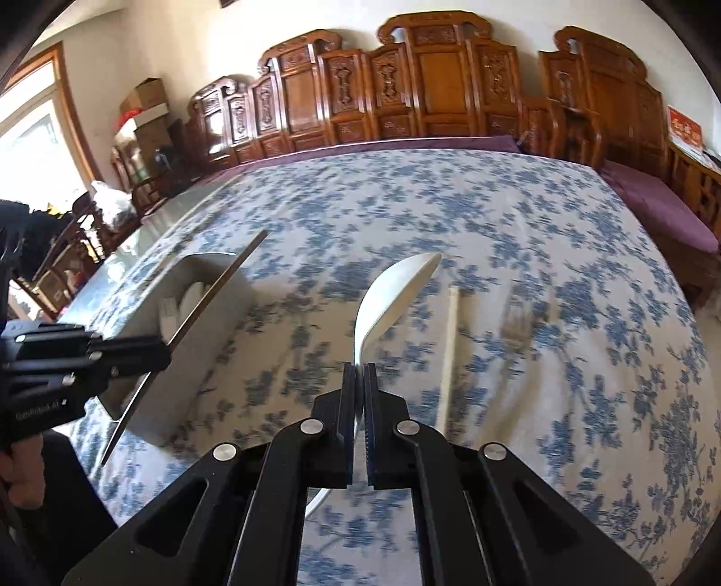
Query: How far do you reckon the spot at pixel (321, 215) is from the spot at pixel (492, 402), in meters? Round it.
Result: They're about 0.34 meters apart.
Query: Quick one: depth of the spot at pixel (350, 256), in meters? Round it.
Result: Around 0.31 meters.
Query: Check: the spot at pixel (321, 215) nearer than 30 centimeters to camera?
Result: Nope
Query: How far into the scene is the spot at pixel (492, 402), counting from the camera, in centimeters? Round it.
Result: 17 centimeters or so.
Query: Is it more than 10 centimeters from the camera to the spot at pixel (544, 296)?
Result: Yep
